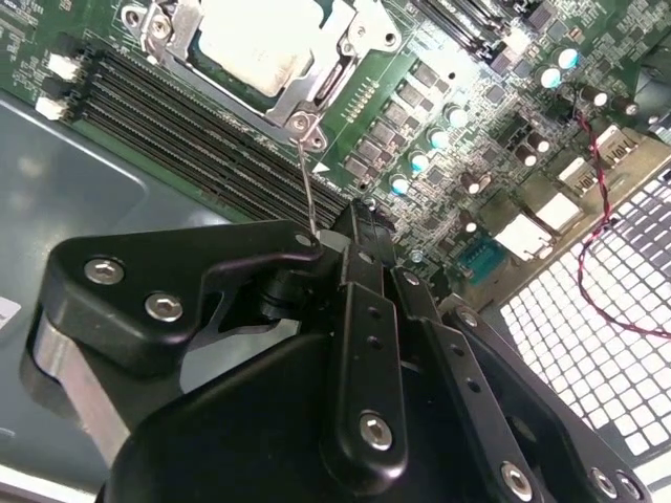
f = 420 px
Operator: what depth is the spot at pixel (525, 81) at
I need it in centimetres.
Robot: 18.5 cm
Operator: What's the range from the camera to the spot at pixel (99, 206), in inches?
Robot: 8.3 in
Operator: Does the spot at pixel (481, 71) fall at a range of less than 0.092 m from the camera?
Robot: no
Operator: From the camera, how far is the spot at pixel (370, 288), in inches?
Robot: 4.2 in
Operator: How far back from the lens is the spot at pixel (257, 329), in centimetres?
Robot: 10.7 cm
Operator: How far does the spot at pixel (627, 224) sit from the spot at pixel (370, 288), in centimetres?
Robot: 12.9 cm
